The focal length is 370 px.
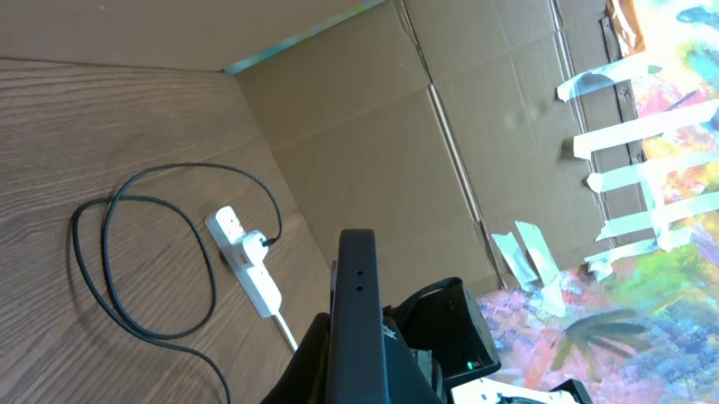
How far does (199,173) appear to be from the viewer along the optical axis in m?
0.627

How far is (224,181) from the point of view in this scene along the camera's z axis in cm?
69.3

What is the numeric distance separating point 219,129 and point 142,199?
0.991ft

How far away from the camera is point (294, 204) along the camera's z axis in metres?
0.982

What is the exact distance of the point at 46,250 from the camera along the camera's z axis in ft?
1.135

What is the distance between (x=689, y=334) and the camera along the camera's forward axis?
40.18 inches

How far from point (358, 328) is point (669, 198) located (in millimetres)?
1135

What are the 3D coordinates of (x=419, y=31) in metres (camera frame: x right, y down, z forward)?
(0.136, -0.392, 0.835)

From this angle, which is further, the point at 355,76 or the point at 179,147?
the point at 355,76

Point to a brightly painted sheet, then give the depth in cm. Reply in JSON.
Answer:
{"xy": [674, 293], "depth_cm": 98.5}

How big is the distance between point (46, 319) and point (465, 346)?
362mm

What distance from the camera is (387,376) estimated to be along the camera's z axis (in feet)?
0.208

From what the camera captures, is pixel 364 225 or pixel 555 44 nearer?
pixel 555 44

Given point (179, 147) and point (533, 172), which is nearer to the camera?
point (179, 147)

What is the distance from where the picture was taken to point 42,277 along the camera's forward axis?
1.097 feet

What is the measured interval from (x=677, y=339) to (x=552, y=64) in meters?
0.868

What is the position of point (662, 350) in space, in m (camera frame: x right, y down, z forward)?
(0.872, 0.429, 1.044)

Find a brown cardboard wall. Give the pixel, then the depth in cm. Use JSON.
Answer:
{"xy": [371, 134], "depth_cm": 91.9}

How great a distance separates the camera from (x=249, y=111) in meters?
0.924
